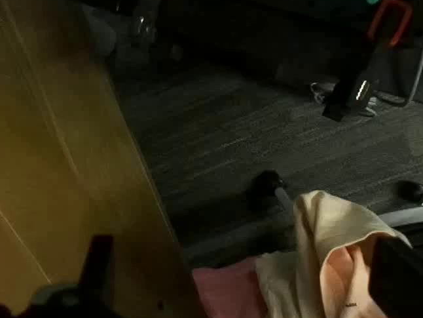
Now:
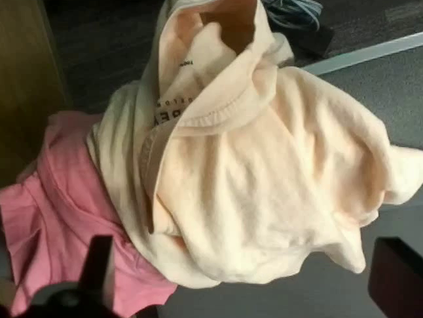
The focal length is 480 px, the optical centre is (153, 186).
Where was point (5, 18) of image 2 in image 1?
[105, 156]
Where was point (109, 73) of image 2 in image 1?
[161, 139]
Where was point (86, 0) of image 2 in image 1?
[133, 74]
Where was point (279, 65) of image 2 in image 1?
hidden
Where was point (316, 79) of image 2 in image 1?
out of view
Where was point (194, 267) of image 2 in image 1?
out of view
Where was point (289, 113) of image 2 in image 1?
out of view
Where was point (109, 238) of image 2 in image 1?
on the gripper
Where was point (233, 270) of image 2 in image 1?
out of view
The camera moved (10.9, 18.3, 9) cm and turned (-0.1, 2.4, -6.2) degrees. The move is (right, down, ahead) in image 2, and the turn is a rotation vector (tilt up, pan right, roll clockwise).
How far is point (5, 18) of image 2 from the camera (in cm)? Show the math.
Same point in image 1: (105, 156)
Lens distortion: small
Without the rotation = (105, 156) rotated by (0.1, -2.4, 6.2) degrees = (88, 149)
Parallax in y = 149 − 18 = 131 px
Pixels from centre = 149 − 186 = -37 px
Depth = (focal length × move down − pixels from centre × move ahead) ÷ parallax = (480 × 18.3 − (-37) × 9) ÷ 131 = (8784 − (-333)) ÷ 131 = 9117 ÷ 131 = 69.6 cm
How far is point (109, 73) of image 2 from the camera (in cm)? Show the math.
Same point in image 1: (161, 139)
Lens distortion: small
Without the rotation = (161, 139) rotated by (0.1, -2.4, 6.2) degrees = (146, 138)
Parallax in y = 138 − 73 = 65 px
Pixels from centre = 138 − 186 = -48 px
Depth = (focal length × move down − pixels from centre × move ahead) ÷ parallax = (480 × 18.3 − (-48) × 9) ÷ 65 = (8784 − (-432)) ÷ 65 = 9216 ÷ 65 = 141.8 cm
